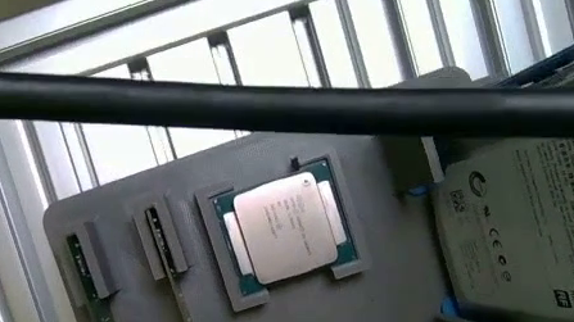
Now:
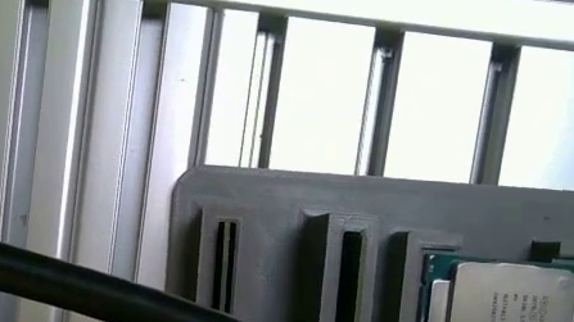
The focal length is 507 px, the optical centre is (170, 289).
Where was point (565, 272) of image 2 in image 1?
[305, 174]
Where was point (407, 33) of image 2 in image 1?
[150, 59]
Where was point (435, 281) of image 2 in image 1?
[225, 215]
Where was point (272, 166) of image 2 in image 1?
[101, 184]
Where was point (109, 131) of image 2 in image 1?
out of view
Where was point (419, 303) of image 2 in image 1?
[222, 232]
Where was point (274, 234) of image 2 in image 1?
[117, 228]
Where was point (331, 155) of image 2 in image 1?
[136, 160]
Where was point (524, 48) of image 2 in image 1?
[230, 34]
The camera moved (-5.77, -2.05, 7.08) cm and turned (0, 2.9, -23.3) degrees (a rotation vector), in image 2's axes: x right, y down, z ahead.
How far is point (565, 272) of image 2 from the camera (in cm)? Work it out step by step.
Match in image 1: (305, 174)
Lens distortion: too large to triangulate
Depth by eye ≈ 15.2 cm
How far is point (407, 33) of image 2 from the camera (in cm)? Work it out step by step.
Match in image 1: (150, 59)
Lens distortion: small
With the camera's turn undone = (150, 59) rotated by (0, -2.9, 23.3) degrees = (218, 65)
Shift in x = 218 − 407 = -189 px
Pixels from centre = 218 − 170 = 48 px
Depth = (focal length × move right − pixels from centre × move ahead) / shift = (507 × (-5.77) − 48 × 7.08) / (-189) = (-2925.39 − 339.84) / (-189) = -3265.23 / (-189) = 17.3 cm
